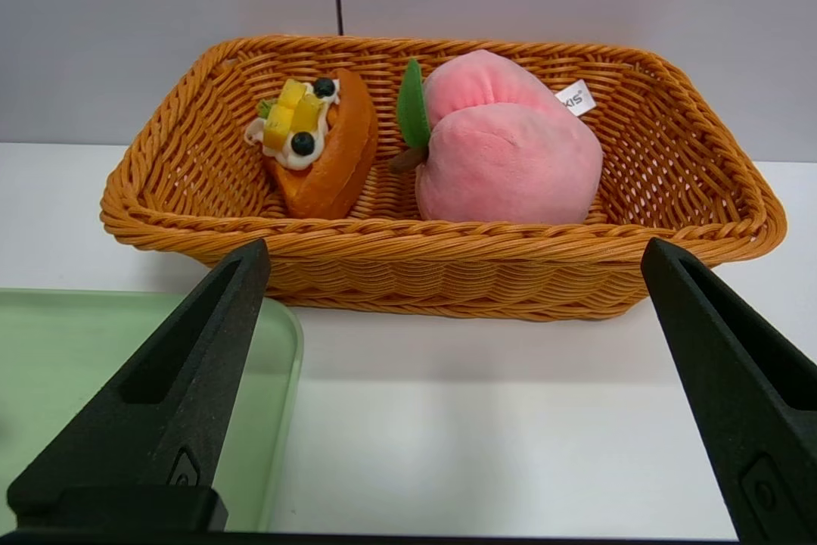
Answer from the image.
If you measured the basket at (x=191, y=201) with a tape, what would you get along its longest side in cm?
Around 29.2 centimeters
